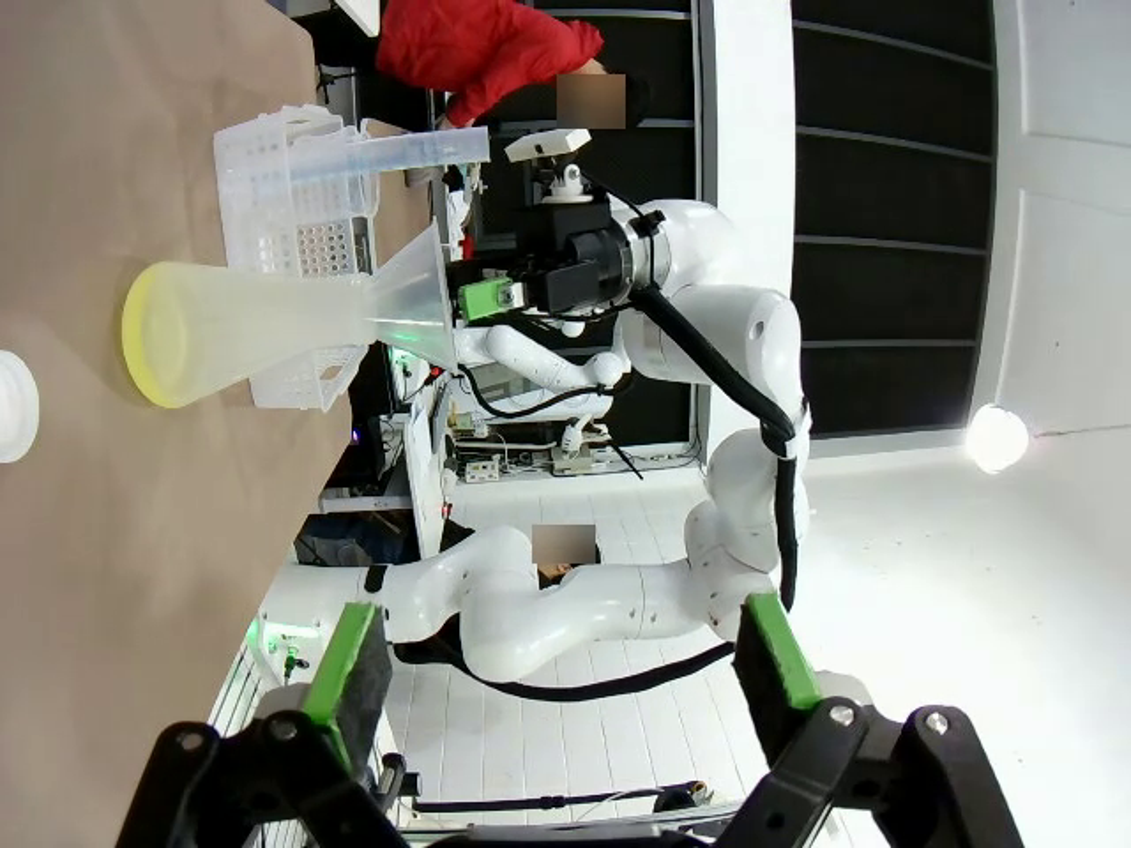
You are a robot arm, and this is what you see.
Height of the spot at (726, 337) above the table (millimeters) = 440
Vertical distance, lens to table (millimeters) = 258
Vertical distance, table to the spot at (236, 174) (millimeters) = 22
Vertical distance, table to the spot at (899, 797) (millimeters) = 321
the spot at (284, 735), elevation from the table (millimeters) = 215
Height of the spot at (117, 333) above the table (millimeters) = 0
